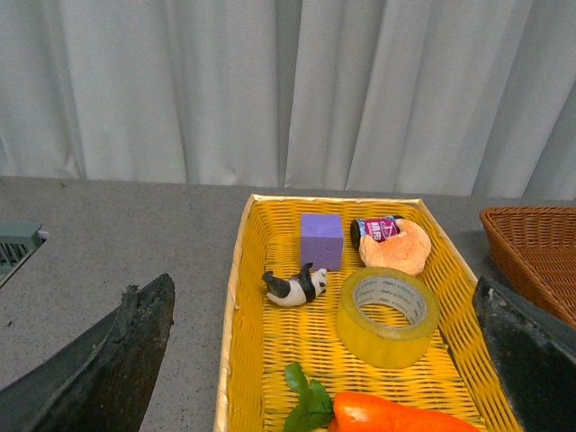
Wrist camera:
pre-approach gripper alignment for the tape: Right: 0.091 m; down: 0.223 m.
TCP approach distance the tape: 0.170 m.
